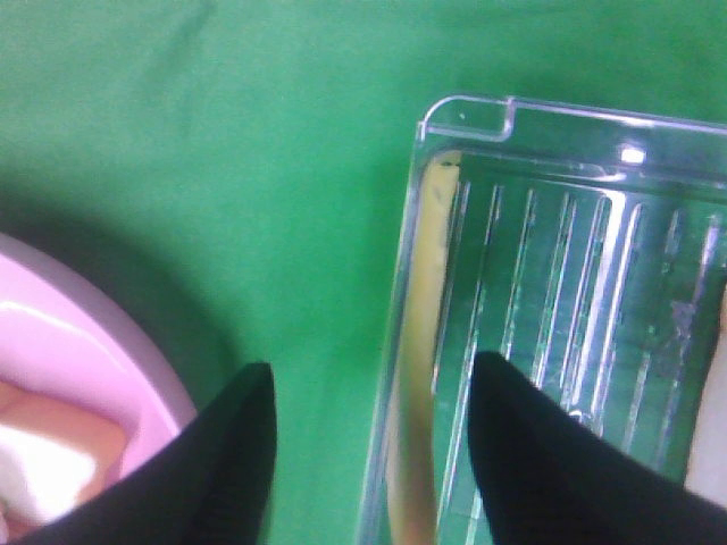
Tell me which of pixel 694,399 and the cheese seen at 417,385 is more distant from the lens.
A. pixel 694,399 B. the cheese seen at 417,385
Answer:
A
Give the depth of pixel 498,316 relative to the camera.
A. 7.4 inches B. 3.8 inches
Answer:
A
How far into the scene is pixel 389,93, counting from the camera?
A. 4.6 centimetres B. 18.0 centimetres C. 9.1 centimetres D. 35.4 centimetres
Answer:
B
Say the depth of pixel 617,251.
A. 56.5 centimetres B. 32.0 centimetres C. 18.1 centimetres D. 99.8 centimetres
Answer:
C
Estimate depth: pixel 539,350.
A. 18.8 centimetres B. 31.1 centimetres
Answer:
A
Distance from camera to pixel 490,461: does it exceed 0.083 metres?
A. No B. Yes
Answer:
B
